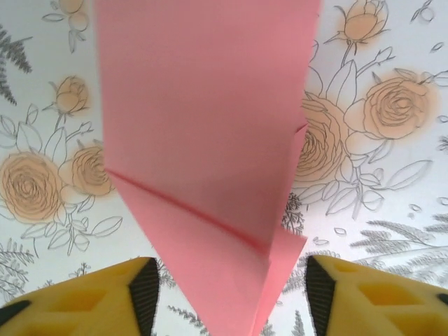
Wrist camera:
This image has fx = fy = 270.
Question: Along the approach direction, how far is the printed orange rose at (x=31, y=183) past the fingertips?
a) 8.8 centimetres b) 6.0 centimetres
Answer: b)

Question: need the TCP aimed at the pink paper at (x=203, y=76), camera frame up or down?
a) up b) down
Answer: a)

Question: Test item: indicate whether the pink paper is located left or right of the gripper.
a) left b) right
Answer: a)

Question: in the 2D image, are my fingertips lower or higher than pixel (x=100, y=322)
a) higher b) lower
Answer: a)

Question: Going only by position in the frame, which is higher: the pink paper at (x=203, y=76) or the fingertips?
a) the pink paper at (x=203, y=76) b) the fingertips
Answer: a)

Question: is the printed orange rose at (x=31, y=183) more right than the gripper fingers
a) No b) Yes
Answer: a)

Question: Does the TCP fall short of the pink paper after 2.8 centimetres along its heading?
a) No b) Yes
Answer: b)

